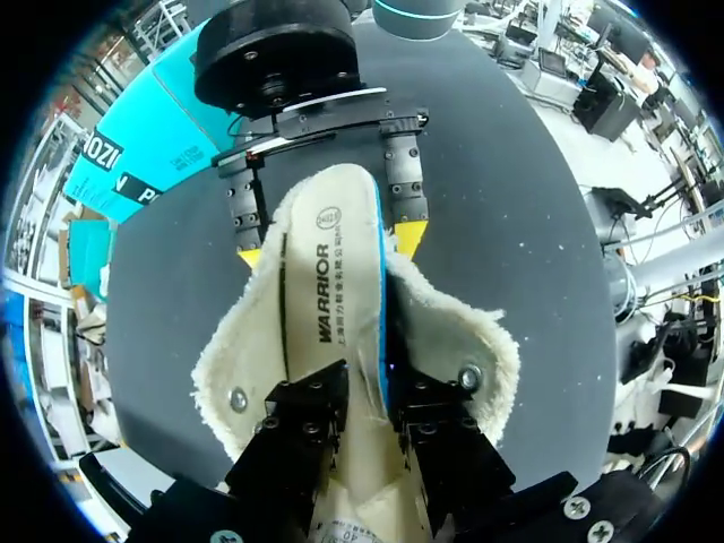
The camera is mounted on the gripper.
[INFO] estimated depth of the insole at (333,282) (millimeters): 113
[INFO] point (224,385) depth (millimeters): 71
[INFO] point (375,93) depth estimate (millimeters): 99
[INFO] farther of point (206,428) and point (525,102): point (525,102)
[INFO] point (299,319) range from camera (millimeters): 114
